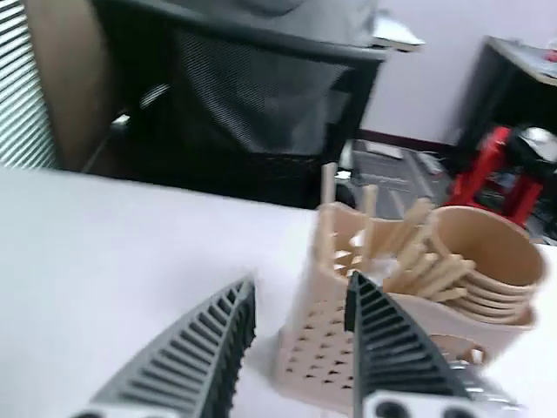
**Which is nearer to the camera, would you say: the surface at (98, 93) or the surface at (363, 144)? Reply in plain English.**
Closer: the surface at (98, 93)

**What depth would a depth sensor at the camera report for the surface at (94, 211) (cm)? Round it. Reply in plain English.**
I'd estimate 46 cm.

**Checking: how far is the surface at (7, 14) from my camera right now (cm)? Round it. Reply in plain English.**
It's roughly 78 cm from the lens.

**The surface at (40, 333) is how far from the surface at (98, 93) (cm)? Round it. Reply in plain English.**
About 97 cm apart.

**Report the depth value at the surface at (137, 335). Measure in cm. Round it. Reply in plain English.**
Maybe 35 cm.

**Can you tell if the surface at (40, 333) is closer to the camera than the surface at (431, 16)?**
yes

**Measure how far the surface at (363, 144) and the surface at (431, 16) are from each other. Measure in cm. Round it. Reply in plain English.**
Around 70 cm, point to point.

